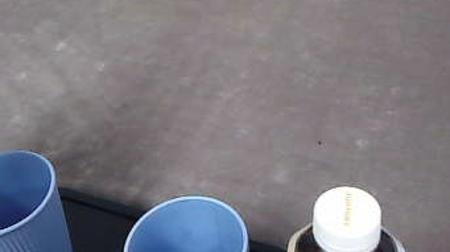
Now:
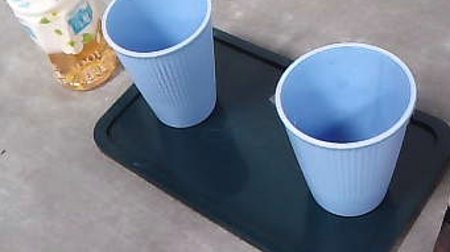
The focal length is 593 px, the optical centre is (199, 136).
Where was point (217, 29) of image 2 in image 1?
[68, 189]
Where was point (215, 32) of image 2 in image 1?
[67, 193]
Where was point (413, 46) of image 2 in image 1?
[249, 183]
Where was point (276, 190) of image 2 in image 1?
out of view
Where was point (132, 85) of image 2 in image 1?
out of view
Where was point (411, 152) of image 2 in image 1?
out of view
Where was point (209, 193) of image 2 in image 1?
out of view
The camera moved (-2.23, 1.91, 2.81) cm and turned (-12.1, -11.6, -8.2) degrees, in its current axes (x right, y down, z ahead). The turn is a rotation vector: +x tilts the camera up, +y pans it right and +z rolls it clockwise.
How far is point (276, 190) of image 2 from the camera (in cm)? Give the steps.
In image 1: out of view, so can't triangulate
Estimated depth ≈ 45.5 cm
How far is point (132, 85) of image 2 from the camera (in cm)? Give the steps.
In image 1: out of view, so can't triangulate
Estimated depth ≈ 54.7 cm
